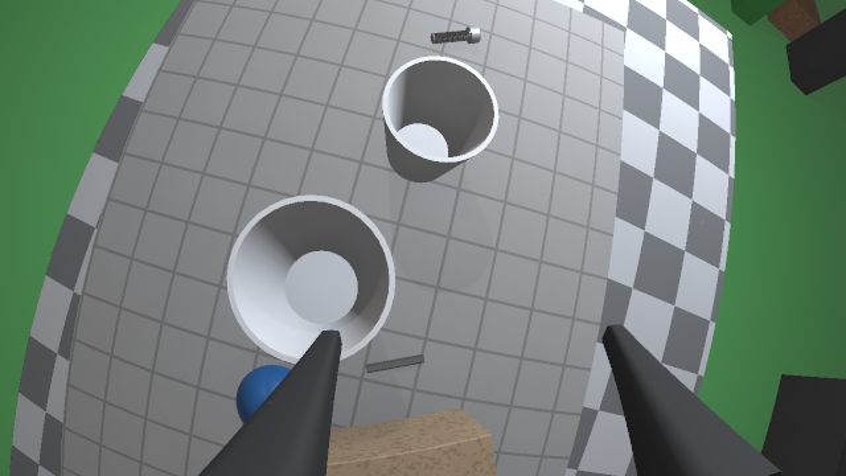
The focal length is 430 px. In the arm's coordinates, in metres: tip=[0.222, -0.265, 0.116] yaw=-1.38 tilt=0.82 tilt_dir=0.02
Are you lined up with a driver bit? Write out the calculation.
Driver bit: pixel (394, 364)
Where the gripper would land if it went straight down: (392, 316)
Gap right in the image ≈ 0.001 m
Gap up in the image ≈ -0.035 m
Image right, in the arm's axes = (cos(yaw), sin(yaw)) = (cos(-1.38), sin(-1.38)) = (0.190, -0.982)
Image up, in the arm's axes = (-sin(yaw), cos(yaw)) = (0.982, 0.190)
Move = gap right × image right + gap up × image up = 0.001 × (0.190, -0.982) + (-0.035) × (0.982, 0.190) = (-0.034, -0.008) m
Target = tip + move = (0.222, -0.265) + (-0.034, -0.008) = (0.188, -0.273) m
Length of the move = √((-0.034)² + (-0.008)²) = 0.035 m
Lined up (within 0.02 m)? 0.035 ≥ 0.02, so no
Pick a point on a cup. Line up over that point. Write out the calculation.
Cup: pixel (309, 277)
Where the gripper would land if it went straight down: (392, 316)
Gap right in the image ≈ -0.060 m
Gap up in the image ≈ 0.028 m
Image right, in the arm's axes = (cos(yaw), sin(yaw)) = (cos(-1.38), sin(-1.38)) = (0.190, -0.982)
Image up, in the arm's axes = (-sin(yaw), cos(yaw)) = (0.982, 0.190)
Move = gap right × image right + gap up × image up = -0.060 × (0.190, -0.982) + 0.028 × (0.982, 0.190) = (0.016, 0.064) m
Target = tip + move = (0.222, -0.265) + (0.016, 0.064) = (0.238, -0.201) m
Length of the move = √(0.016² + 0.064²) = 0.066 m
Already lined up (within 0.02 m)? 0.066 ≥ 0.02, so no
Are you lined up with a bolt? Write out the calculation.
Bolt: pixel (458, 36)
Where the gripper would land if it went straight down: (392, 316)
Gap right in the image ≈ 0.053 m
Gap up in the image ≈ 0.233 m
Image right, in the arm's axes = (cos(yaw), sin(yaw)) = (cos(-1.38), sin(-1.38)) = (0.190, -0.982)
Image up, in the arm's axes = (-sin(yaw), cos(yaw)) = (0.982, 0.190)
Move = gap right × image right + gap up × image up = 0.053 × (0.190, -0.982) + 0.233 × (0.982, 0.190) = (0.239, -0.008) m
Target = tip + move = (0.222, -0.265) + (0.239, -0.008) = (0.461, -0.273) m
Length of the move = √(0.239² + (-0.008)²) = 0.239 m
Lined up (within 0.02 m)? 0.239 ≥ 0.02, so no
